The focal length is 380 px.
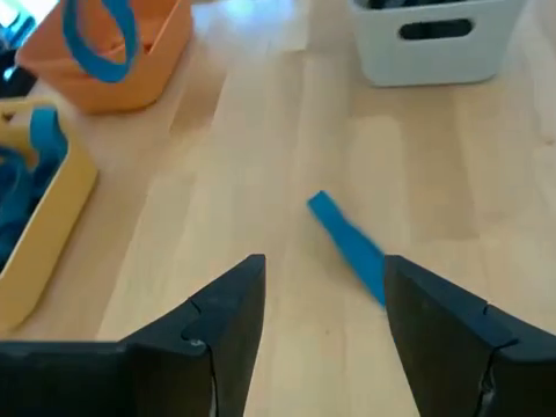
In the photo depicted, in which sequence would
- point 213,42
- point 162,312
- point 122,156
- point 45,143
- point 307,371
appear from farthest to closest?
point 213,42 → point 122,156 → point 45,143 → point 162,312 → point 307,371

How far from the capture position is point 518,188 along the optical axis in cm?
27.5

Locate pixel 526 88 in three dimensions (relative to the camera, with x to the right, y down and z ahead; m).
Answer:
(0.219, -0.106, 0.324)

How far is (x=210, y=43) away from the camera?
47.6 cm

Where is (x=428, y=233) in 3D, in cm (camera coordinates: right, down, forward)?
(11.0, 1.8, 27.2)

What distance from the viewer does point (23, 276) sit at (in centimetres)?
29.3

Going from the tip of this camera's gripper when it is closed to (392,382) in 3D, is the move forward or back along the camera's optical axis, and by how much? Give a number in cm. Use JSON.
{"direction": "forward", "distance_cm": 11.5}

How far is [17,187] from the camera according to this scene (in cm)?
33.7

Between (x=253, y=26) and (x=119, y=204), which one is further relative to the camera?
(x=253, y=26)

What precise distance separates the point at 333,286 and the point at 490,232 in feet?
0.388

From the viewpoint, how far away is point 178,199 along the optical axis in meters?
0.344

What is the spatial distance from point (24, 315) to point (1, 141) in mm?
193

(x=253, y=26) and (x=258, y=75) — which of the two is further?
(x=253, y=26)

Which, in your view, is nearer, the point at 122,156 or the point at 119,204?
the point at 119,204

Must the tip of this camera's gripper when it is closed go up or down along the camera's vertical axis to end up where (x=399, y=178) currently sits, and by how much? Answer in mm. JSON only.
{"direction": "up", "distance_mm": 44}

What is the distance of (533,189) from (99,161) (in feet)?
1.310

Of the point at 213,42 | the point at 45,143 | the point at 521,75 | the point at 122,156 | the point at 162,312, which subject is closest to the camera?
the point at 162,312

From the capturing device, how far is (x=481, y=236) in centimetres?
26.1

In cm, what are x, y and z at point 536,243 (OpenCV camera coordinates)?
(17.7, 2.4, 25.0)

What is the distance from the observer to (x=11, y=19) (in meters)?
2.922

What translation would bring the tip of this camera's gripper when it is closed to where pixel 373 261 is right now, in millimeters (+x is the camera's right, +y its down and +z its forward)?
(55, 17, 152)

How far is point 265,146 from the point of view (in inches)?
14.00

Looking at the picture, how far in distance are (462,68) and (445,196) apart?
12.6cm

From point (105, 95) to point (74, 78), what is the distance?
0.033 meters

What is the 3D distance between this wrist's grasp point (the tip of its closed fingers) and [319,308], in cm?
16.0

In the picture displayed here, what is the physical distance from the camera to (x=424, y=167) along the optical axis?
30.3cm
